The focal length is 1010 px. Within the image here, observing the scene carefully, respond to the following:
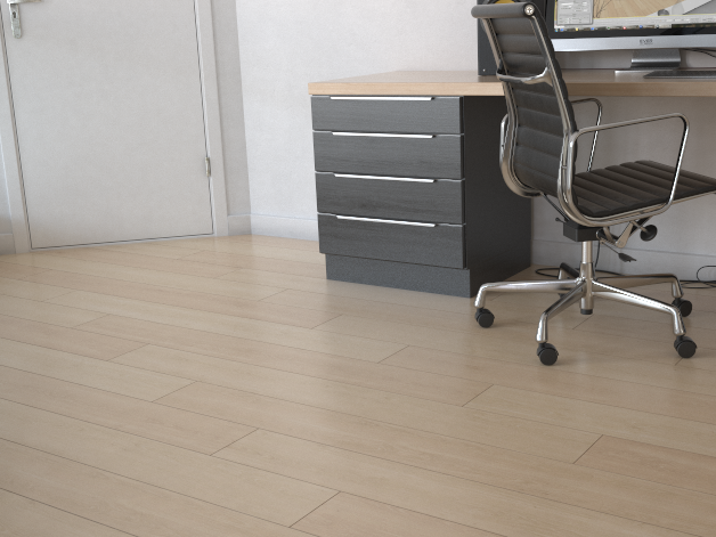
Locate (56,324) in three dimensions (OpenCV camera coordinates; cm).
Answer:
(-104, 19, 347)

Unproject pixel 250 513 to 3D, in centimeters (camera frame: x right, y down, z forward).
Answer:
(-22, 50, 208)

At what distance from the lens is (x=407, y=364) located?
2.92m

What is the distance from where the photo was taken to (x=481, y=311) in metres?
3.20

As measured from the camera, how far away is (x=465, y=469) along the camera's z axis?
2.23 m

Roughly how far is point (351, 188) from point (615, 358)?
1.22 meters

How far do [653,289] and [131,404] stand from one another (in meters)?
1.88

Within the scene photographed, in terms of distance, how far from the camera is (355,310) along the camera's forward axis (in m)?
3.47

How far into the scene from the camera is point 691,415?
2.46 meters

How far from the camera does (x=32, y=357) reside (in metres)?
3.13

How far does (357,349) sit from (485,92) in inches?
37.1

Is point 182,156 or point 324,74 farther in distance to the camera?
point 182,156

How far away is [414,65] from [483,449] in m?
2.16

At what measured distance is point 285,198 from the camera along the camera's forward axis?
4.63 m

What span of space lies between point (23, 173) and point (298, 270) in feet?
4.66

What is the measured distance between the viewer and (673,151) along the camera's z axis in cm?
359

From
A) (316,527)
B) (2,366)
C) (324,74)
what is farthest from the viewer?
(324,74)

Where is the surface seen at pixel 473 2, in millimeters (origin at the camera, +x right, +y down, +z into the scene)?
(443, -1018, 3887)

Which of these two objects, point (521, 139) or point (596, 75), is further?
point (596, 75)

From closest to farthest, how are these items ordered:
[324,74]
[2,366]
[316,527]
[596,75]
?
[316,527] < [2,366] < [596,75] < [324,74]

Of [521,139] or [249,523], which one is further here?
[521,139]

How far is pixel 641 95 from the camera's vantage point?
3.01 meters

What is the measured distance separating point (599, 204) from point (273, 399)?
1.06 m
